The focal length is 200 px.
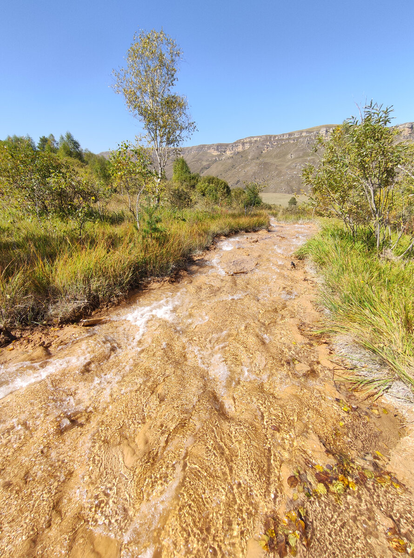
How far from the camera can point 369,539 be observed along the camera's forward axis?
951 mm

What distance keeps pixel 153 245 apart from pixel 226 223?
13.9 ft

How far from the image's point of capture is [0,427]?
55.1 inches

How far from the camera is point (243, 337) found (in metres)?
2.37

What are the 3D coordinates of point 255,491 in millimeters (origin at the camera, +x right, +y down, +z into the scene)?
(270, 1180, 1132)

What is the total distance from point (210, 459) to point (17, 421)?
138 centimetres

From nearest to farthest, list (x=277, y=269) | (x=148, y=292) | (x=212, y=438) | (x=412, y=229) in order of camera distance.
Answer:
(x=212, y=438) → (x=148, y=292) → (x=277, y=269) → (x=412, y=229)

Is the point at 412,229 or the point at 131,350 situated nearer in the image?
the point at 131,350

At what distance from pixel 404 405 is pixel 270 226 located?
9419 mm

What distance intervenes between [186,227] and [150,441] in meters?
4.88

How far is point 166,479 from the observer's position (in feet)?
3.93

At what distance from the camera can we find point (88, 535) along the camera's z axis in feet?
3.25

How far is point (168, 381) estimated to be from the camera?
5.99 ft

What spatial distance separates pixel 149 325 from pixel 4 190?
447 centimetres

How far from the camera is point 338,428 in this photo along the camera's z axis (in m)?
1.44

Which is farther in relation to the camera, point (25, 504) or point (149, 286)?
point (149, 286)

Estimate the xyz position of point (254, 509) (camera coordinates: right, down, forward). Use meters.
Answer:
(0.25, 1.21, 1.07)

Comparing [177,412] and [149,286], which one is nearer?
[177,412]

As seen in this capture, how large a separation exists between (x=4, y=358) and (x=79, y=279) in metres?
1.10

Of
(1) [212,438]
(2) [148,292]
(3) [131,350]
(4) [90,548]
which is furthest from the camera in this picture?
(2) [148,292]

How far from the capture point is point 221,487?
1.16 metres

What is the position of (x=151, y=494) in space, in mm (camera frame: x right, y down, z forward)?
(-309, 1197, 1133)

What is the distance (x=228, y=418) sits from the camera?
1545 mm
